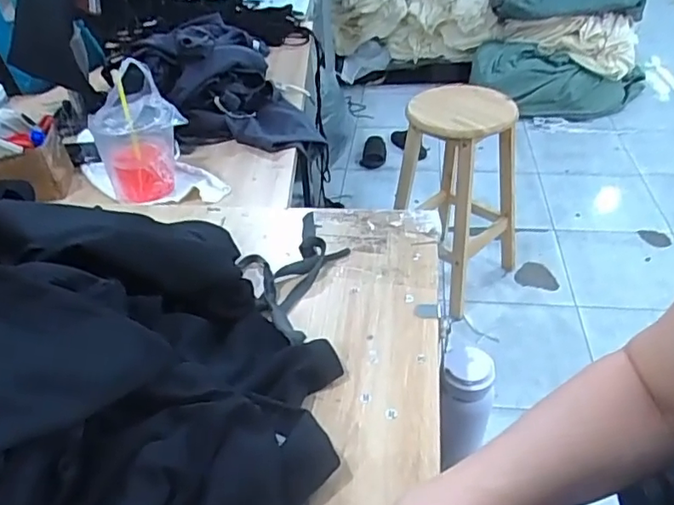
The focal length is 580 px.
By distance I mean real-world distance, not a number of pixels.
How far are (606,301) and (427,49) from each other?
1.54 m

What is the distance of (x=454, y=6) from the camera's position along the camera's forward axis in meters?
2.52

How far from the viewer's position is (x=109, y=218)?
581 mm

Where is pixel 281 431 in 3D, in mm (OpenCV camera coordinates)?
(-51, 163, 526)

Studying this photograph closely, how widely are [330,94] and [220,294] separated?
189.1cm

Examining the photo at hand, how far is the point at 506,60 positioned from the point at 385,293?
2.09 metres

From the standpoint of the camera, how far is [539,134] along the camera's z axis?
2.40m

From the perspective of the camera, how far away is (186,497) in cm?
42.2

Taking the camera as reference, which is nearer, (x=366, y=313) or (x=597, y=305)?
(x=366, y=313)

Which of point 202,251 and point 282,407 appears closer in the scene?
point 282,407

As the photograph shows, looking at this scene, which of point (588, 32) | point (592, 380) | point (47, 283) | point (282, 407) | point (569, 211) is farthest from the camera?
point (588, 32)

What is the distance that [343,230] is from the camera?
0.80m

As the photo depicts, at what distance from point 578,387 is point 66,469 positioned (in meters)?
0.34

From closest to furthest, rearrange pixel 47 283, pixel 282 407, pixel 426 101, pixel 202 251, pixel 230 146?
pixel 47 283 → pixel 282 407 → pixel 202 251 → pixel 230 146 → pixel 426 101

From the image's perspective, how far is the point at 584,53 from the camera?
234.7 centimetres

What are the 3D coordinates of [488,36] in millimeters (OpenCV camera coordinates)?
(677, -969, 2599)

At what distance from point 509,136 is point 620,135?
1.12 meters

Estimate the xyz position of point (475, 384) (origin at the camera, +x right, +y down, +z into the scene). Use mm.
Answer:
(166, 159, 695)

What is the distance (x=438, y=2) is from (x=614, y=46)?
2.455ft

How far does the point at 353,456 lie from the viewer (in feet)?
1.74

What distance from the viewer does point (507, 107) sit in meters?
1.42

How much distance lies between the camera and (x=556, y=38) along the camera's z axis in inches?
94.39

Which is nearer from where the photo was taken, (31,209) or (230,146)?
(31,209)
